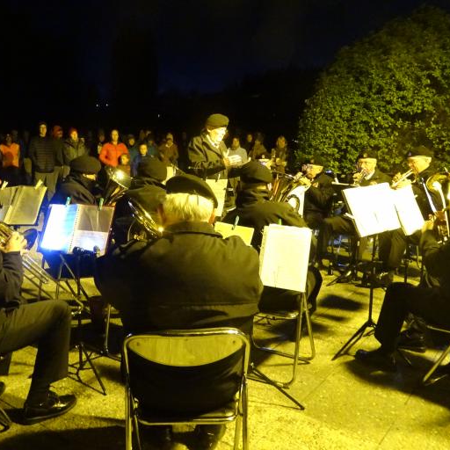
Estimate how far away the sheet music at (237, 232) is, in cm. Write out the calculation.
Opposite edges: (214, 228), (252, 237)
Physical span ≈ 30.9 cm
Span in pixels = √((252 − 214)² + (237 − 228)²) = 39 px
Focal length ≈ 470 px
Distance from the camera = focal length × physical span ÷ span in pixels = 470 × 30.9 ÷ 39 = 372.4 cm
